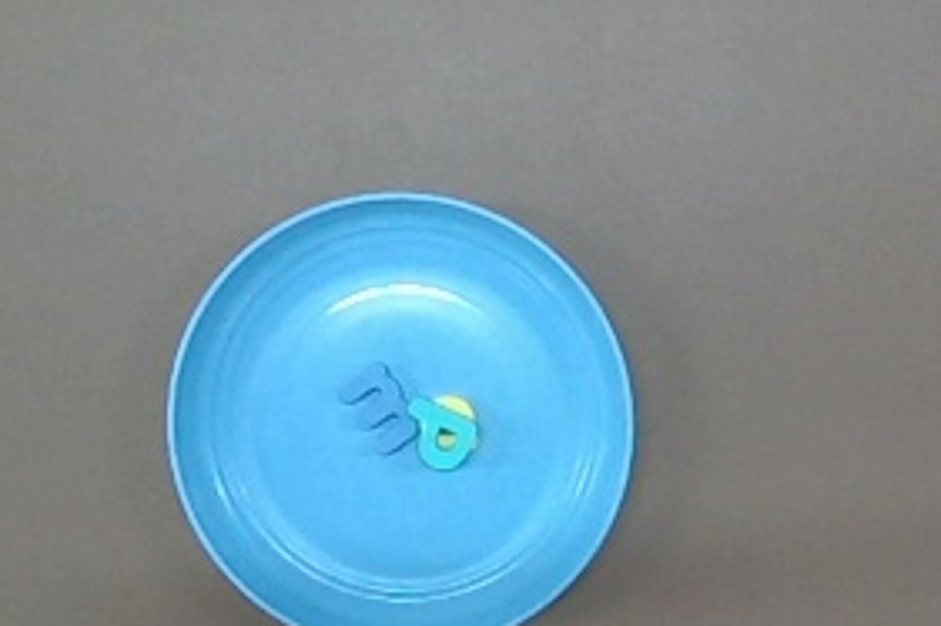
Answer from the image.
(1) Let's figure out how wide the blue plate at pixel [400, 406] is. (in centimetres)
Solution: 19.8 centimetres.
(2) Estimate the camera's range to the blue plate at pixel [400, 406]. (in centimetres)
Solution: 56.6 centimetres.
